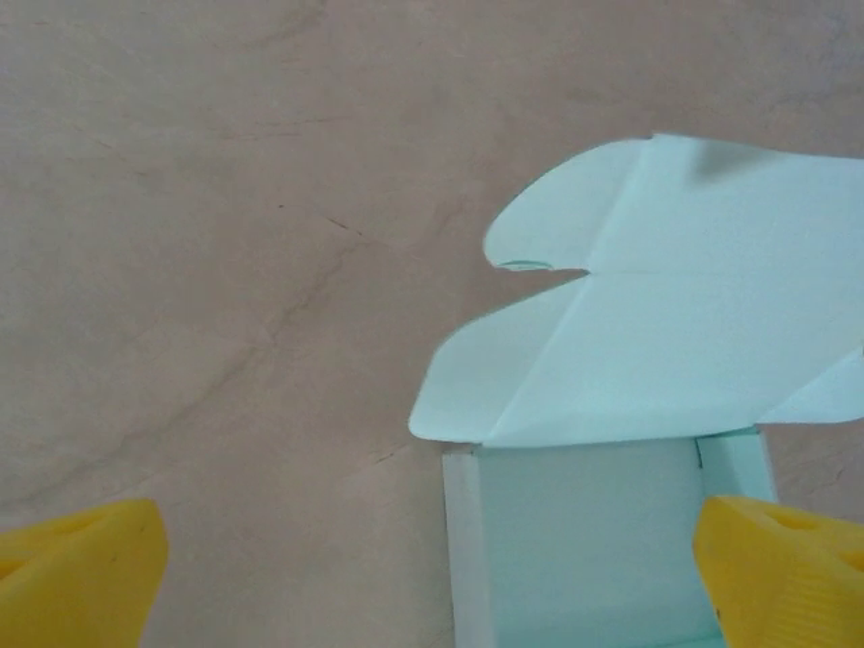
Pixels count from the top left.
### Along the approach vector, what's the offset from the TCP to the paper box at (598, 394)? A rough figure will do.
0.10 metres along the approach axis.

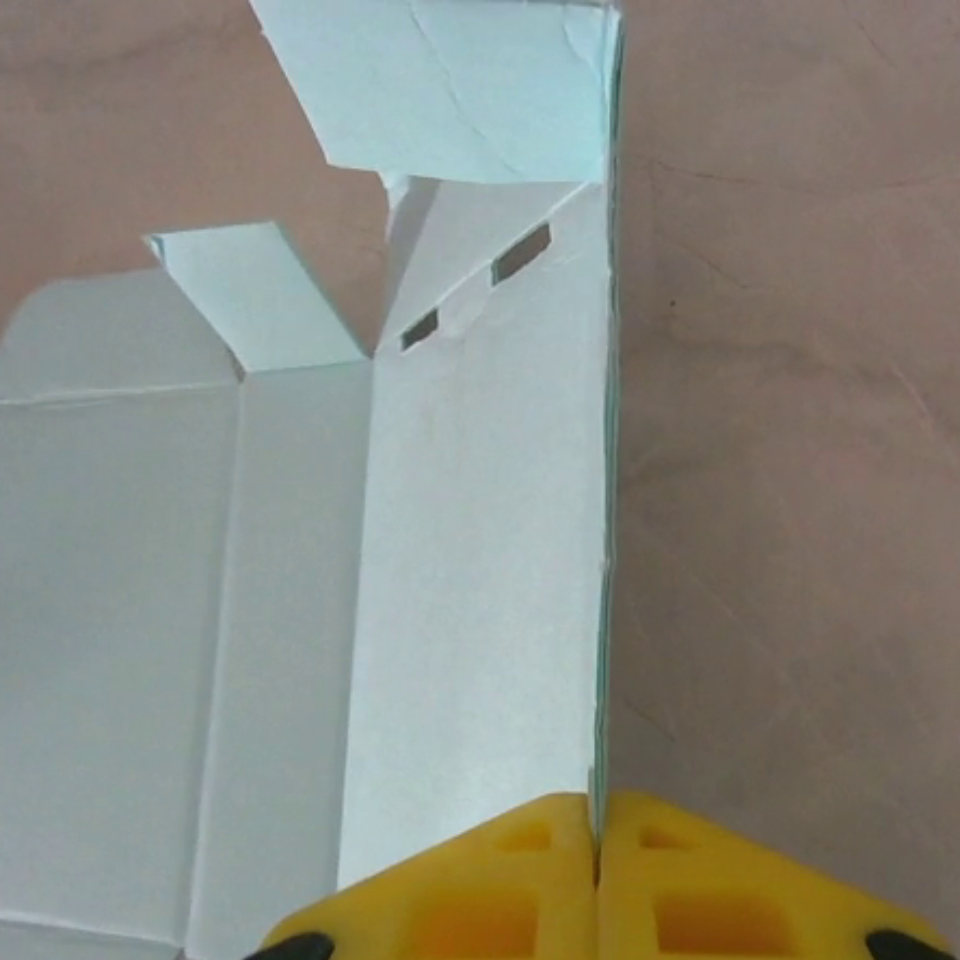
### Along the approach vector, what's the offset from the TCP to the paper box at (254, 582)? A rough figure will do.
0.12 metres along the approach axis.

